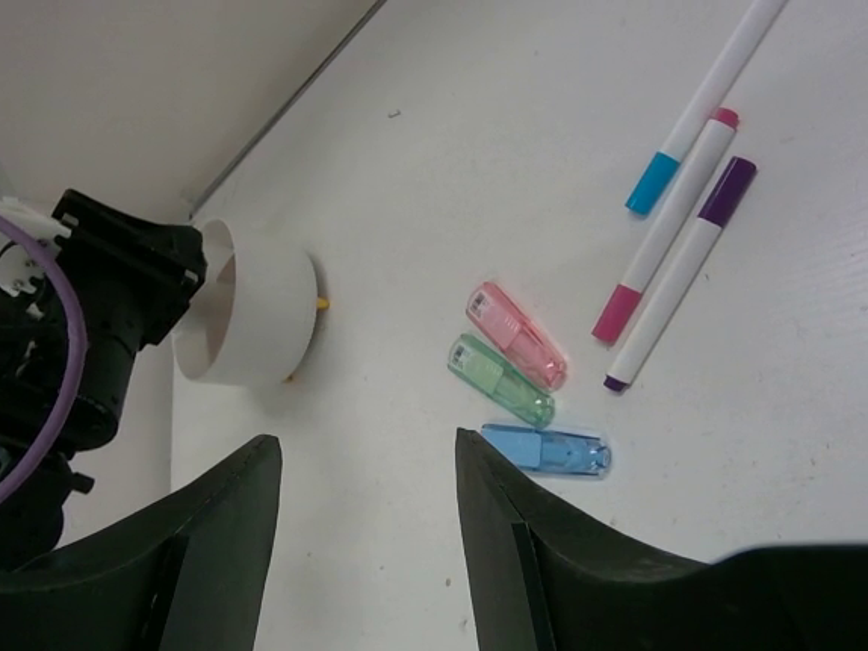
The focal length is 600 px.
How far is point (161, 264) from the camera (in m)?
0.391
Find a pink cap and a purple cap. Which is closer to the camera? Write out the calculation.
Pink cap: at (625, 299), depth ≈ 30.5 cm
Purple cap: at (737, 177), depth ≈ 27.1 cm
Compare the depths: 27.1 < 30.5
Closer to the camera: purple cap
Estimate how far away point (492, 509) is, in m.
0.095
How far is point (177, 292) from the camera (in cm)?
39.8
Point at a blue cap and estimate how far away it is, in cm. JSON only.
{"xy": [663, 167], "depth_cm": 29.8}
